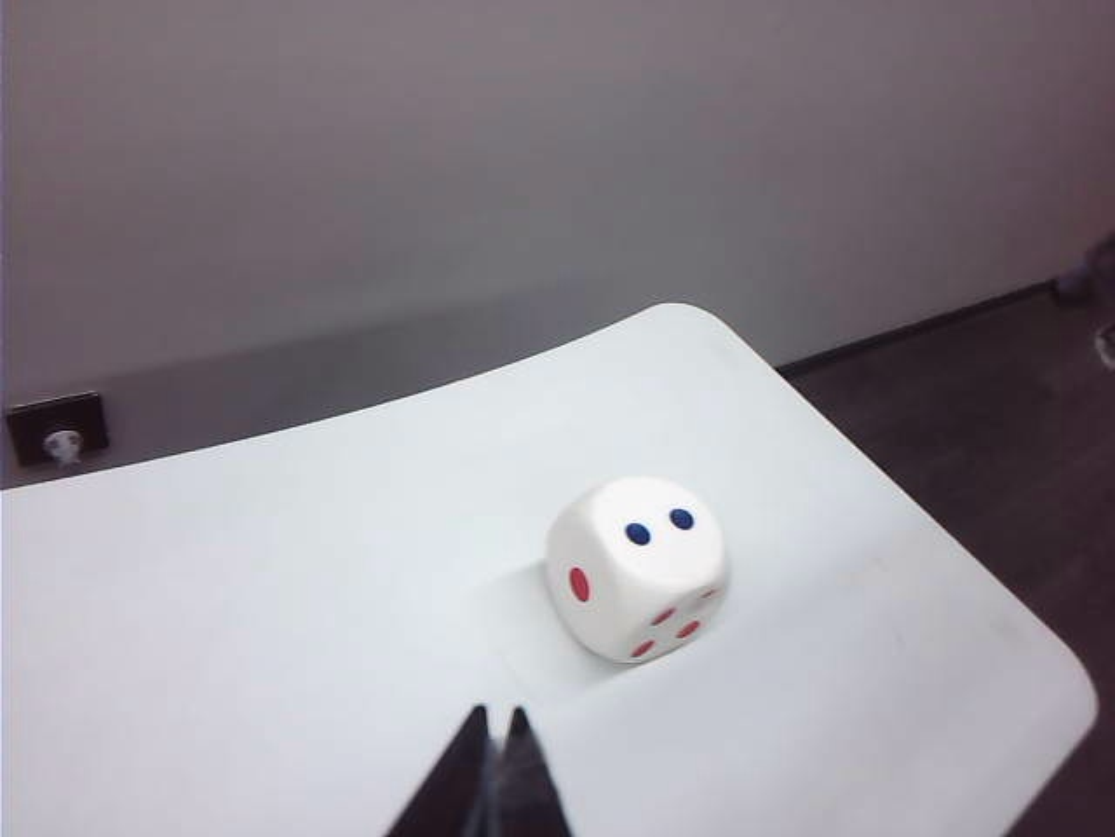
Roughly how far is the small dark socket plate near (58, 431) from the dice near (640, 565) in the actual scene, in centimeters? 74.5 centimeters
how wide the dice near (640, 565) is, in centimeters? 10.8 centimeters
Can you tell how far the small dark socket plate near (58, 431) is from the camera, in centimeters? 86.5 centimeters
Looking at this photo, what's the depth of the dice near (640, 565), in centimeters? 42.2 centimeters
